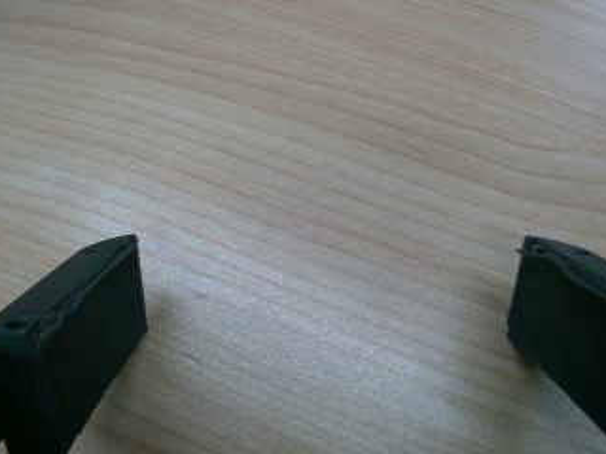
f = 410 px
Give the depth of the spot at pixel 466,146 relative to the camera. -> That's 12.4 cm.
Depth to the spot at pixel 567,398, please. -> I'd say 9.3 cm.
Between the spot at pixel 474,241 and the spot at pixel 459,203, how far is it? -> About 1.2 cm apart.
